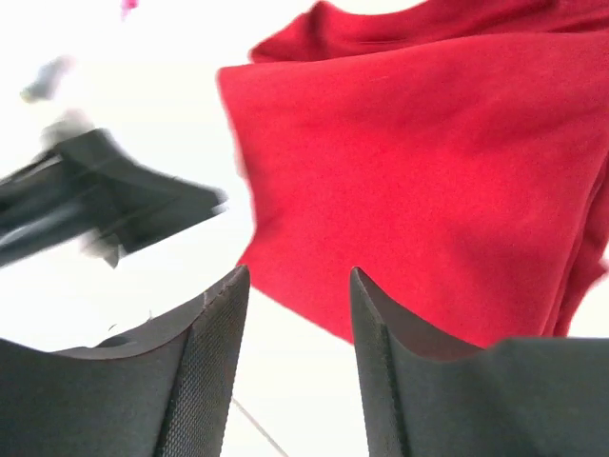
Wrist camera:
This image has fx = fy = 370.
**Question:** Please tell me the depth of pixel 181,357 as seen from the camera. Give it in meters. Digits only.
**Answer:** 0.07

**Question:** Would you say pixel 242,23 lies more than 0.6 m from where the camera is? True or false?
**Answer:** False.

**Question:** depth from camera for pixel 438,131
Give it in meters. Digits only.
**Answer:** 0.22

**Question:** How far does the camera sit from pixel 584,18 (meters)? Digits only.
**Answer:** 0.17

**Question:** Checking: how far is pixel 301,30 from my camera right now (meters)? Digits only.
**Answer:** 0.28

